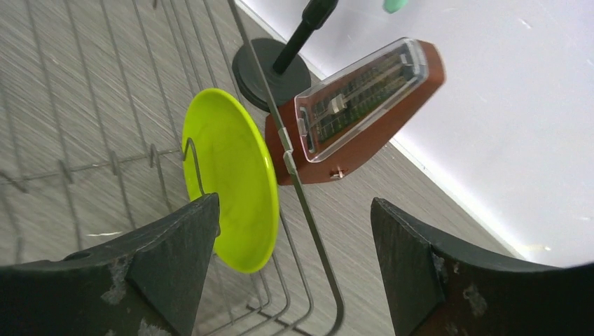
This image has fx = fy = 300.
Quick one: depth of point (305,169)?
Answer:
I'd estimate 33.0 cm.
For point (369,101) and point (128,25), whose distance to the camera is larger?
Answer:
Point (128,25) is the more distant one.
Which one is more distant from the lens: point (570,102) or point (397,163)?
Answer:
Point (397,163) is the farther one.
What's the z-distance of point (267,26) from the camera?
Answer:
43.9 cm or so.
distance camera point (32,257)
Answer:
Roughly 23.9 cm.
Estimate the true distance between point (305,169) and point (32,257).
Answer:
The distance is about 24.9 cm.
I'd like to know the distance between point (397,163) and point (369,101).
Answer:
Roughly 24.3 cm in a straight line.
